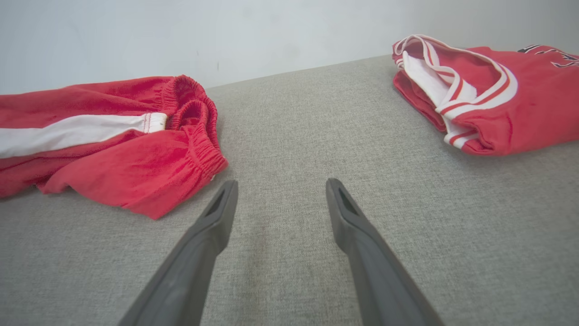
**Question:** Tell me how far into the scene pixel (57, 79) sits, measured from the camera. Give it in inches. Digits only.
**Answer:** 19.3

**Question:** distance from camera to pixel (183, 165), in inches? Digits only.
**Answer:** 6.5

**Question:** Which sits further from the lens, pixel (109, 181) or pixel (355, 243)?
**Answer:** pixel (109, 181)

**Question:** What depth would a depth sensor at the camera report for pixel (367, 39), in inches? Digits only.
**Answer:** 18.7

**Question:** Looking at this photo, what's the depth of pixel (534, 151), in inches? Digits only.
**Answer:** 6.0

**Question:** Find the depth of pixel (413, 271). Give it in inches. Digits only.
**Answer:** 4.4

